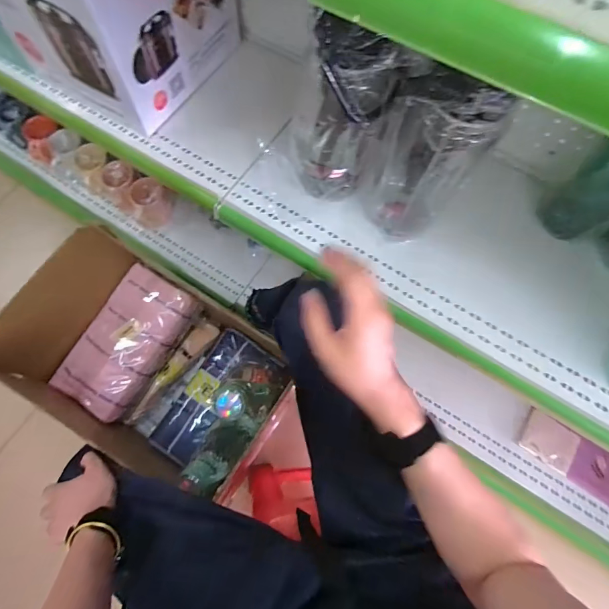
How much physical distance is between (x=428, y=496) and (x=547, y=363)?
32.0 centimetres

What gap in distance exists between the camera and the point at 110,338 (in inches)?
33.69

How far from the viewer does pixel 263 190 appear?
2.076 feet

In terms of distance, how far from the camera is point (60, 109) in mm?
712

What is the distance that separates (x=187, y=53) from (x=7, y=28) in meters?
0.29

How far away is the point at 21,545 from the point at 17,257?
3.696ft

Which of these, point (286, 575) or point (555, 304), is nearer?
point (286, 575)

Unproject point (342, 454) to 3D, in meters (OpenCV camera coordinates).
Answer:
(0.048, 0.193, 0.487)

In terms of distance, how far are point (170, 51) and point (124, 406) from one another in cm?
72.6

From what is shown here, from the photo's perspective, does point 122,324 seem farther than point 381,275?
Yes

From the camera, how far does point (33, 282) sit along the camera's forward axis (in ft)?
2.20

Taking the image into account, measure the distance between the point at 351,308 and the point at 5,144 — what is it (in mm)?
1310

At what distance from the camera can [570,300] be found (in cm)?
60.8

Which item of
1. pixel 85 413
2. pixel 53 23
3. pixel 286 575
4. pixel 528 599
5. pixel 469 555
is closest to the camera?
pixel 528 599

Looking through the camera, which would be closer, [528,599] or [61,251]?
[528,599]

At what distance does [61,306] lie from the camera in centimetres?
76.9

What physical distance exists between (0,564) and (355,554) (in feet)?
3.42

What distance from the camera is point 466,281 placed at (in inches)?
23.50

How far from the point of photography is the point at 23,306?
68.3 centimetres

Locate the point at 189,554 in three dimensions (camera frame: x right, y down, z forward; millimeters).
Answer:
(-153, 331, 493)

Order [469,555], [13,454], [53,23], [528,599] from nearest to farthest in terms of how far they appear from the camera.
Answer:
[528,599]
[469,555]
[53,23]
[13,454]

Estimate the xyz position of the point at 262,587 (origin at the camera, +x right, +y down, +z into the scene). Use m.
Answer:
(-0.052, 0.347, 0.460)

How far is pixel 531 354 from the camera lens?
0.56 m
